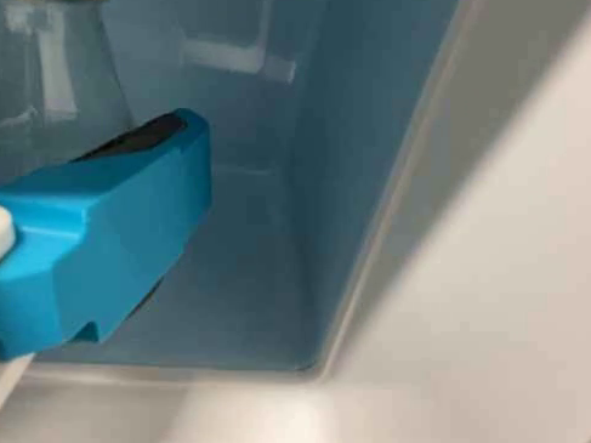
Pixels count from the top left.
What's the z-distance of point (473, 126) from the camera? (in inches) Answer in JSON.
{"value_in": 5}
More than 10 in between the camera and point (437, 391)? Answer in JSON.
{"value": false}
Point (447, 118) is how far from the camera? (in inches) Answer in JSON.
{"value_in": 5}
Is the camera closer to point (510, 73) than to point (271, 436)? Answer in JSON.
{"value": true}
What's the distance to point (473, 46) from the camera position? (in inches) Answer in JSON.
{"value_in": 5}
